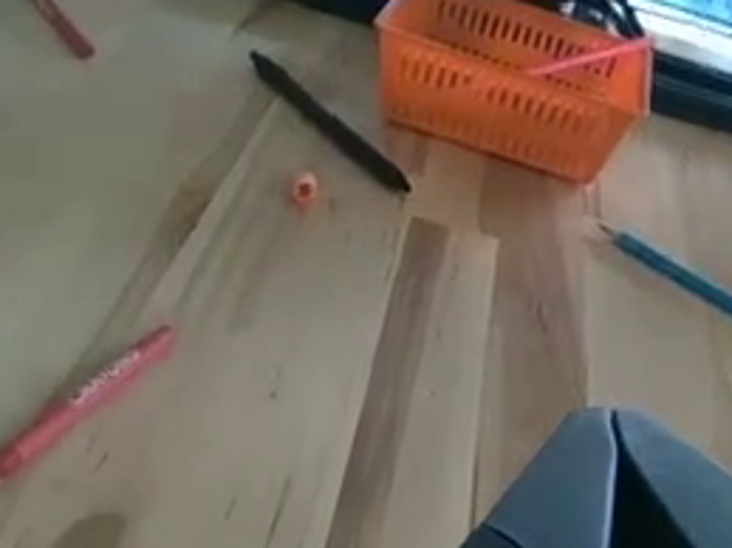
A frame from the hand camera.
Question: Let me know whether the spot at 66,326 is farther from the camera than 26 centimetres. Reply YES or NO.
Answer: YES

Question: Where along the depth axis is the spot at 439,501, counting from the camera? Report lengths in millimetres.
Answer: 306 millimetres

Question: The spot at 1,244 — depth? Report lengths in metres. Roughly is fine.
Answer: 0.37 metres

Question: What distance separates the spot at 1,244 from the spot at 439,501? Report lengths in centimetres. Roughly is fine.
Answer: 19 centimetres

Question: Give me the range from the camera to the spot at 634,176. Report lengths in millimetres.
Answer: 529 millimetres

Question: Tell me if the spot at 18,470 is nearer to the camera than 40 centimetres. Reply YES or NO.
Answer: YES

